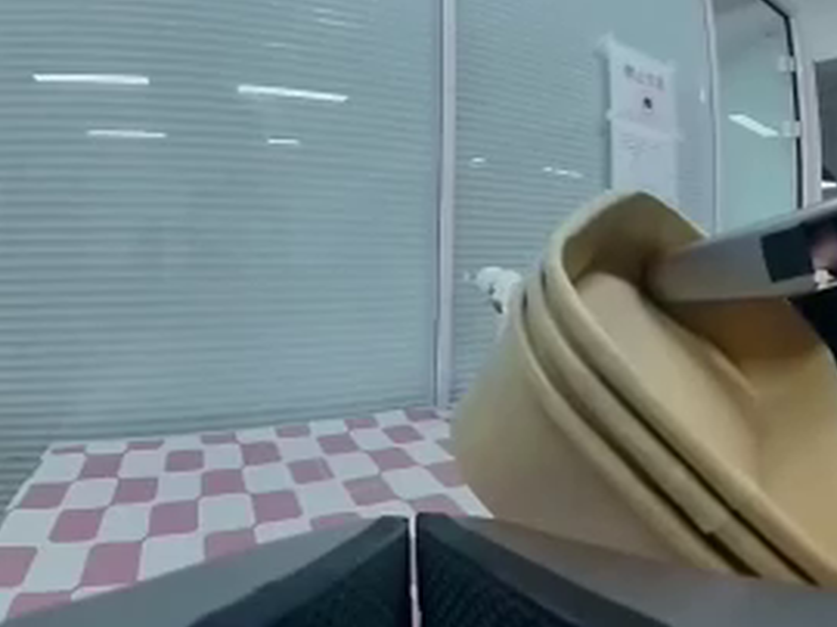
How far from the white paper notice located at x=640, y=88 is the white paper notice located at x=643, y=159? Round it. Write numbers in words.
twenty-two centimetres
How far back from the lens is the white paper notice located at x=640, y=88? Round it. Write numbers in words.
one hundred twenty-six centimetres
